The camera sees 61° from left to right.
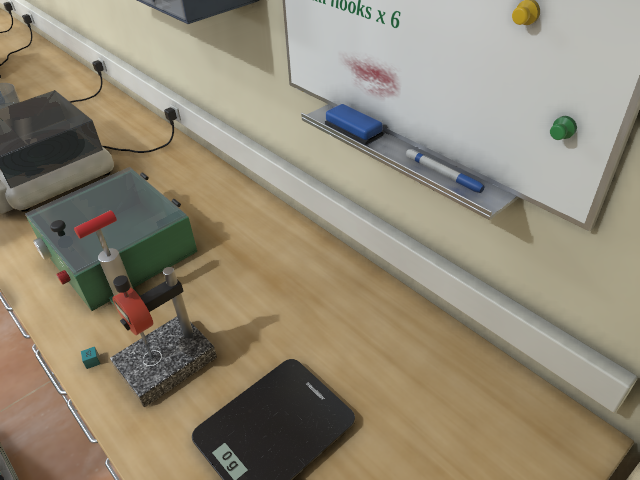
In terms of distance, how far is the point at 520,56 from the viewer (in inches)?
26.49

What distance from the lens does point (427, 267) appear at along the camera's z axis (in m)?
0.99

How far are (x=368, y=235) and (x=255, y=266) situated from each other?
25.9 centimetres

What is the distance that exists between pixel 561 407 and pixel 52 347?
2.996ft

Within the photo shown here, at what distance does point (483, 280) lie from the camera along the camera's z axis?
3.072ft

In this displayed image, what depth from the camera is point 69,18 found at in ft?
6.17

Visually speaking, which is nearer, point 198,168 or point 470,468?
point 470,468

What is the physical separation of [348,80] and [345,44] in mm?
61

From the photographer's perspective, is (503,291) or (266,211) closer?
(503,291)

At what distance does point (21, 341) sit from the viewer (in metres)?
2.14

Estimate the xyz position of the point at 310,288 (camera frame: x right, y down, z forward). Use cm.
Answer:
(-1.9, 9.9, 111.5)

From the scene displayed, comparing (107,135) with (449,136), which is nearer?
(449,136)

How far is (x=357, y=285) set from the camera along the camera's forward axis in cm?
111.6

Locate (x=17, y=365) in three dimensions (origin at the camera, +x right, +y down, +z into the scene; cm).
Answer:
(-114.0, 47.3, 205.5)

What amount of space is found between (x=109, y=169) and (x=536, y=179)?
1.10 metres

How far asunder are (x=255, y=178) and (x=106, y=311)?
0.50 metres

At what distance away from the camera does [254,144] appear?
1.29 meters

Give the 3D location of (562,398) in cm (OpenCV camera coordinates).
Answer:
(40.3, 26.3, 90.7)

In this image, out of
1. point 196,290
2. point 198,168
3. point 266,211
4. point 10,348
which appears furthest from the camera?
point 10,348

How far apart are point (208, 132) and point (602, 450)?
3.604 feet

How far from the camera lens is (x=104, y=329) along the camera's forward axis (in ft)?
3.46

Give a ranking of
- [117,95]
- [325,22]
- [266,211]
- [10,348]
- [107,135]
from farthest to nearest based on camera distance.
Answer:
[10,348] → [117,95] → [107,135] → [266,211] → [325,22]

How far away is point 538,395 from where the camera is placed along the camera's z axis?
0.91 m
